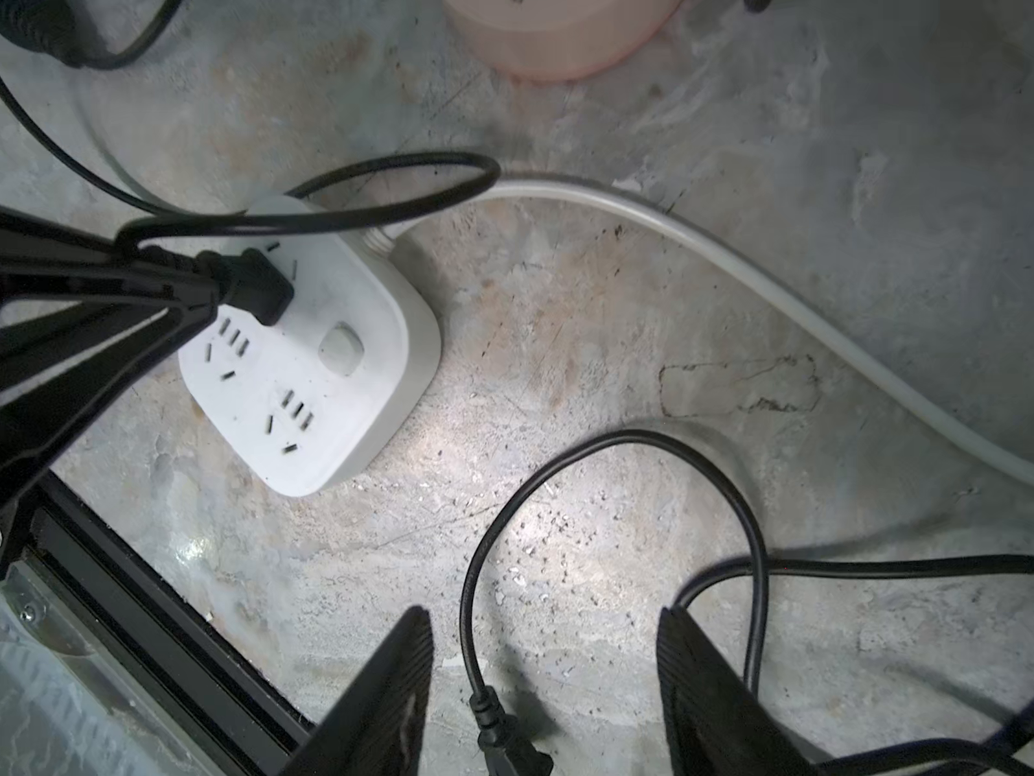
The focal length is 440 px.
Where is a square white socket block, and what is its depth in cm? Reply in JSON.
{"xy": [307, 390], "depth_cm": 17.6}
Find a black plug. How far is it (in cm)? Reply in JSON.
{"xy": [510, 749], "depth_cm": 17.4}
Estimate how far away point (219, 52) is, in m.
0.214
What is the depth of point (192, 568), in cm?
23.9
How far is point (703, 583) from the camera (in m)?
0.166
